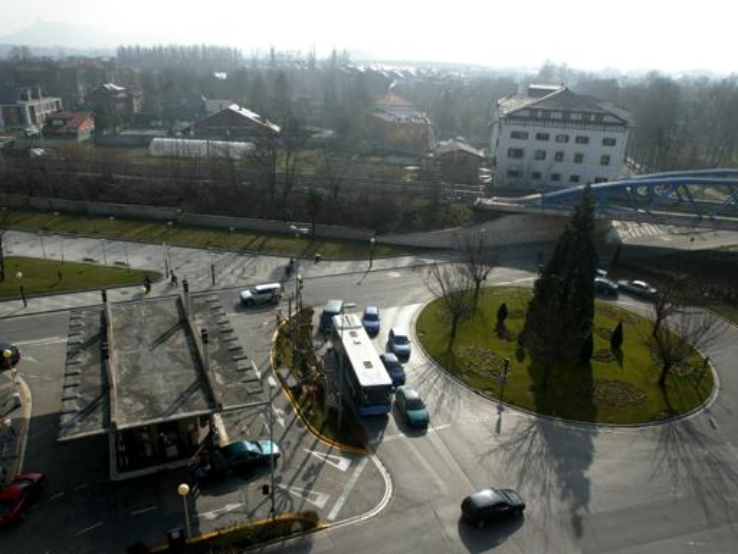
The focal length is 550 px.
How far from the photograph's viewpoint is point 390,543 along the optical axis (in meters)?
21.0

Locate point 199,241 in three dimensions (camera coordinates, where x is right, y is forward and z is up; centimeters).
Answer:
(-1622, 5214, 343)

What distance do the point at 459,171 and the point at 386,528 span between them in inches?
2250

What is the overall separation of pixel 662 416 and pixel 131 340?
27252 millimetres

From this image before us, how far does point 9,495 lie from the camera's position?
2046 cm

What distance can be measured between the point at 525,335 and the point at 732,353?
14462 mm

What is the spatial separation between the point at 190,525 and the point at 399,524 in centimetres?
804

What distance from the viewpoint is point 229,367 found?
2485 centimetres

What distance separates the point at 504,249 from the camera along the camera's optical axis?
2225 inches

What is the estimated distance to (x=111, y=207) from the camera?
58.3m

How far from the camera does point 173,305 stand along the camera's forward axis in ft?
98.0

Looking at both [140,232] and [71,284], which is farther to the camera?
[140,232]

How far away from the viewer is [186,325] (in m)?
27.8

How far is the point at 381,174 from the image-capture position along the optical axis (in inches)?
2808

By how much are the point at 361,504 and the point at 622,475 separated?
11.9m

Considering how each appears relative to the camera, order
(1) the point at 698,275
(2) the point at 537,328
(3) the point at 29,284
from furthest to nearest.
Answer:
1. (1) the point at 698,275
2. (3) the point at 29,284
3. (2) the point at 537,328

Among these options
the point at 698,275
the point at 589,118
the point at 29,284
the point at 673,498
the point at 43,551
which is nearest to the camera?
the point at 43,551

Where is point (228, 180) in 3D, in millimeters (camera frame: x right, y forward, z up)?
(-16169, 62751, 11043)

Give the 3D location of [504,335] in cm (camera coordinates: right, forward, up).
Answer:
(889, 3718, -389)

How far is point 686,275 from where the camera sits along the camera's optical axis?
43809mm

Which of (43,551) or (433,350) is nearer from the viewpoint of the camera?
(43,551)

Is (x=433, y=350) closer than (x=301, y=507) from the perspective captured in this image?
No

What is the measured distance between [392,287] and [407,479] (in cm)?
2196
